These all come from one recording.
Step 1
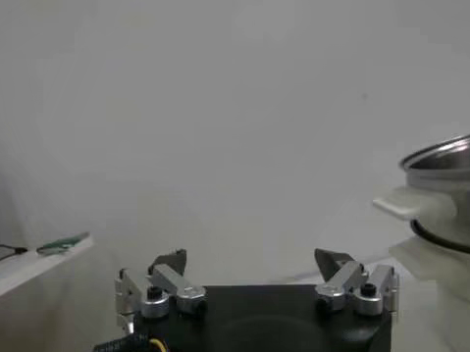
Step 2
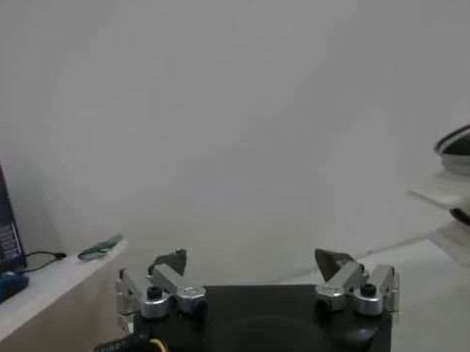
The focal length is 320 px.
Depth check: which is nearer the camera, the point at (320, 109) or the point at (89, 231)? The point at (320, 109) sits closer.
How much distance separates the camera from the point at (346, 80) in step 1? Depth: 62.8 cm.
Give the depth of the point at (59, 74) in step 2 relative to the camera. I'd estimate 71.3 cm.
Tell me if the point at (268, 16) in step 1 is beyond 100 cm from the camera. no
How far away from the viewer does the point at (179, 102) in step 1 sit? About 66.9 cm from the camera.
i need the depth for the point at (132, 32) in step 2 Close to 67.4 cm.
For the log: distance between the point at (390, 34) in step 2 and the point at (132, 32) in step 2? Straight line: 50.9 cm.
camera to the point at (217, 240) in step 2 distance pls Estimated at 70.8 cm.
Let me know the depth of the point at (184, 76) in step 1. Close to 66.3 cm.
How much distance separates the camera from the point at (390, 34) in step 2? That's 59.8 cm.
